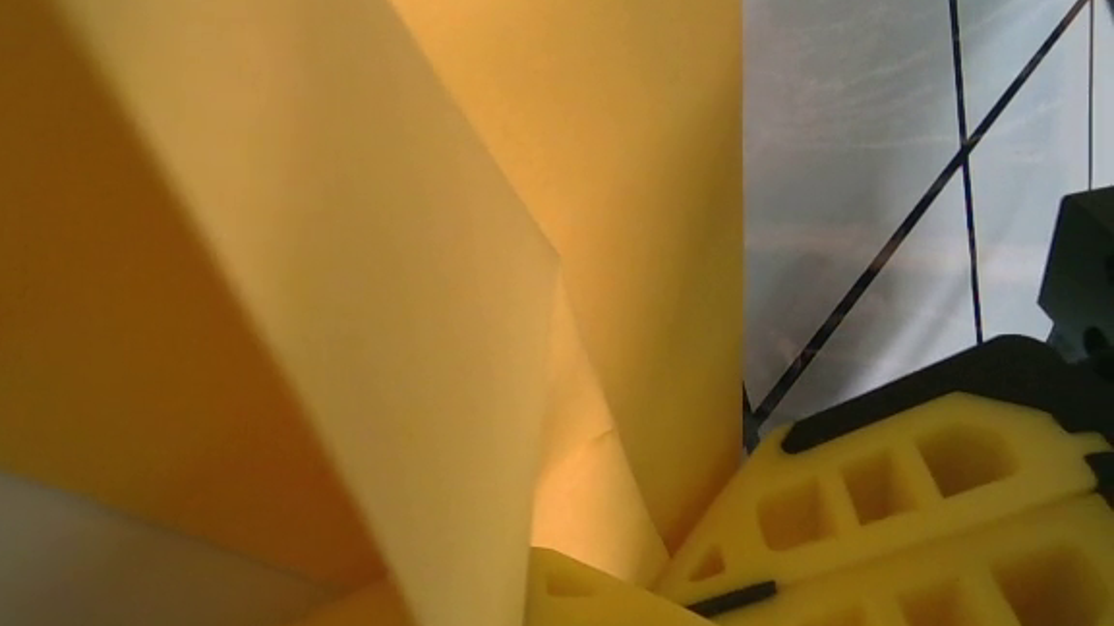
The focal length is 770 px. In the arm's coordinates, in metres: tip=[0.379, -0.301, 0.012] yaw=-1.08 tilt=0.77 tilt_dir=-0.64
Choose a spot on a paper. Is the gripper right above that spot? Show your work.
Paper: at (360, 188)
Spot straight below the gripper: (487, 577)
Error right in the picture ≈ -0.024 m
Error up in the picture ≈ 0.048 m
Picture right, in the arm's axes = (cos(yaw), sin(yaw)) = (cos(-1.08), sin(-1.08)) = (0.471, -0.882)
Picture up, in the arm's axes = (-sin(yaw), cos(yaw)) = (0.882, 0.471)
Move = error right * picture right + error up * picture up = -0.024 * (0.471, -0.882) + 0.048 * (0.882, 0.471) = (0.031, 0.044) m
New position = tip + move = (0.379, -0.301) + (0.031, 0.044) = (0.410, -0.257) m
Distance to move = sqrt(0.031^2 + 0.044^2) = 0.054 m
Lined up (within 0.02 m)? 0.054 >= 0.02, so no
